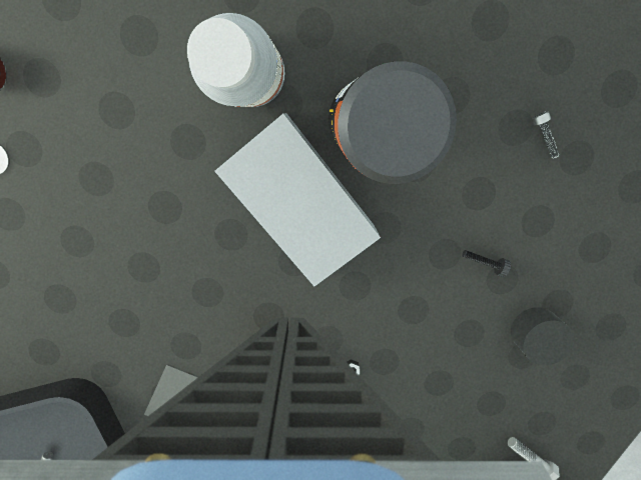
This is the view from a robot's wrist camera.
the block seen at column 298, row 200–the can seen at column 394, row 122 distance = 12 cm
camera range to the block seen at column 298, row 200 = 30 cm
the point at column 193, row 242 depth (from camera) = 34 cm
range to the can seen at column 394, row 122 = 19 cm
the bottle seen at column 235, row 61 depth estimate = 20 cm
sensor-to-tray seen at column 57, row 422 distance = 39 cm
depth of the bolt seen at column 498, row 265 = 34 cm
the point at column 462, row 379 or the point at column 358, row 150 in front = The point at column 358, row 150
